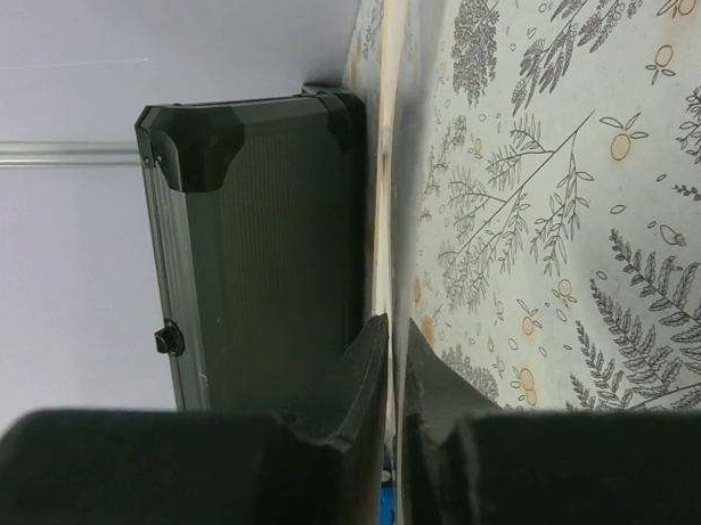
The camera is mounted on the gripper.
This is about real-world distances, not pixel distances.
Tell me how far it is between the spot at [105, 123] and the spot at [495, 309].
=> Roughly 684mm
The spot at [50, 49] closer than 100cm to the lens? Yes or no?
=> Yes
